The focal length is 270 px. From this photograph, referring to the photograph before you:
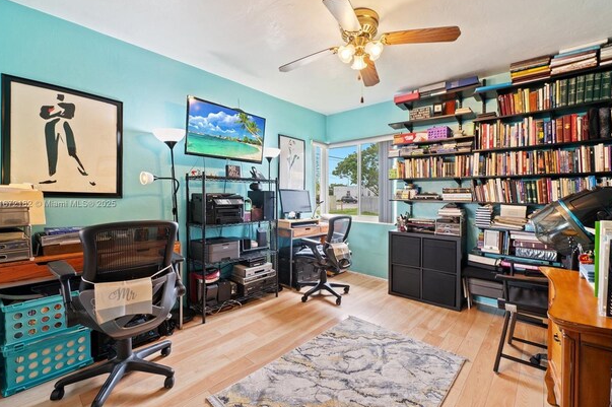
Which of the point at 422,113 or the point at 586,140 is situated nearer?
the point at 586,140

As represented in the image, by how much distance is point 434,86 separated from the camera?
311 cm

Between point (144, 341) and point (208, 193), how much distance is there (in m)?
1.48

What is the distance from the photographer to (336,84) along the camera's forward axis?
3295 mm

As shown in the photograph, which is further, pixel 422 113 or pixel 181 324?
pixel 422 113

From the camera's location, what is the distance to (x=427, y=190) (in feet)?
11.3

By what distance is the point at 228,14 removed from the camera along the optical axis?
2.04 metres

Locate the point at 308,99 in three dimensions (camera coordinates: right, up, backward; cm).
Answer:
(3, 151, -388)

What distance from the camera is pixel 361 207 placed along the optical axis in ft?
14.2

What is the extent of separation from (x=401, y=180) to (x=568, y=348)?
9.10ft

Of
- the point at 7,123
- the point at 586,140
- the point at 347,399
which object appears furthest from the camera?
the point at 586,140

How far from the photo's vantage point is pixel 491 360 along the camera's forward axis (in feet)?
6.51

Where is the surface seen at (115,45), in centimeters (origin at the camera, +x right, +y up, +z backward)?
(-170, 141, -240)

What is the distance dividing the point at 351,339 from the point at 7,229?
2.65 metres

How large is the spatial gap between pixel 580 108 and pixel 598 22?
724 mm

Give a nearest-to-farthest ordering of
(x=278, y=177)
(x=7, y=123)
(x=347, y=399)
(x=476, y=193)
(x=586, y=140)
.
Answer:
(x=347, y=399) < (x=7, y=123) < (x=586, y=140) < (x=476, y=193) < (x=278, y=177)

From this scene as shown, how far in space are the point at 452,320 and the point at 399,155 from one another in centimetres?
198

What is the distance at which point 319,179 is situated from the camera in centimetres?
467

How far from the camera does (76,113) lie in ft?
7.29

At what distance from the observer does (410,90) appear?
3417 millimetres

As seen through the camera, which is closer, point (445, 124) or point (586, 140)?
point (586, 140)

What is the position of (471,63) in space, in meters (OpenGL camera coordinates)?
(1.71, 1.44, -2.71)

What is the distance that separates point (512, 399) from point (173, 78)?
3824 mm
